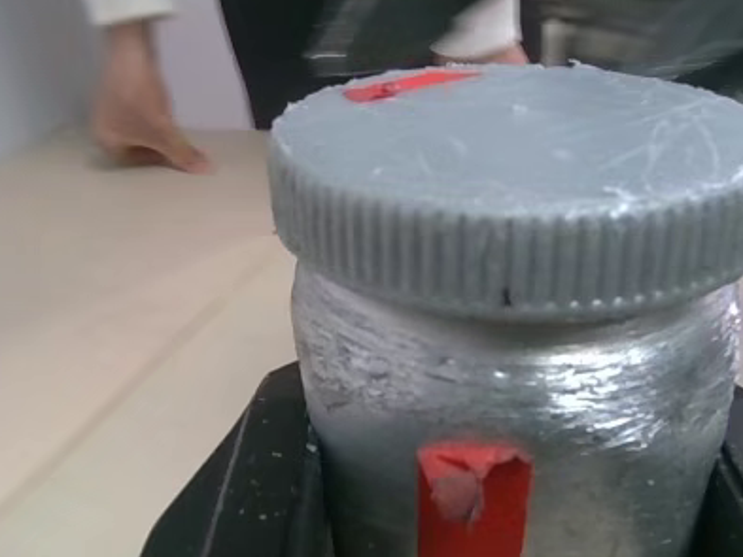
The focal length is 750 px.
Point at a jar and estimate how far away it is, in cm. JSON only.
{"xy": [524, 242], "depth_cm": 5.4}
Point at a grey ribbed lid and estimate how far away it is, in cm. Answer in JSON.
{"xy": [537, 193], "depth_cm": 5.6}
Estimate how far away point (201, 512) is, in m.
0.066
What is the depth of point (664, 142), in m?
0.065
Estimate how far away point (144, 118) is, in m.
0.671
